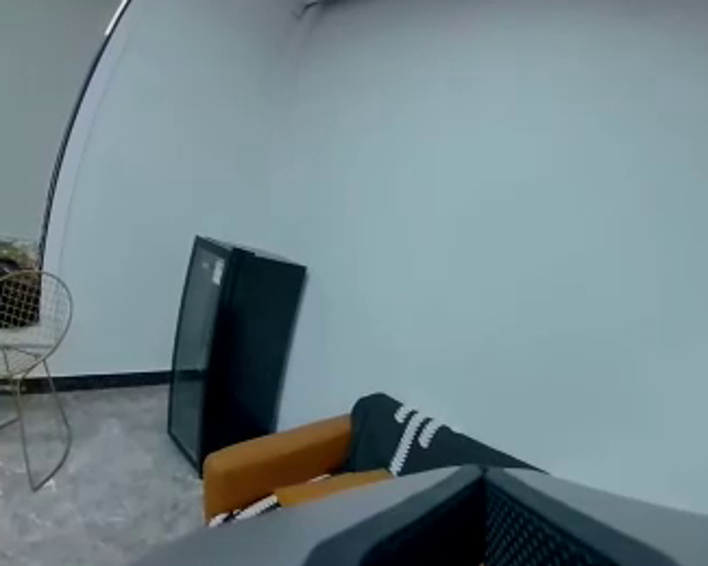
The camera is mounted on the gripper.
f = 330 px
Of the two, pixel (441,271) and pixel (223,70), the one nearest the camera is pixel (441,271).
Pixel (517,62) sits 1067 mm from the camera.
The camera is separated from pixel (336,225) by 1523 mm.
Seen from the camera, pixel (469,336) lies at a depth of 1061 mm.
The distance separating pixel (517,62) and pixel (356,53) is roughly 917 mm.
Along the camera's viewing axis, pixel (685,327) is 602 mm out.
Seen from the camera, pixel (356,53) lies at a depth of 1652 mm.
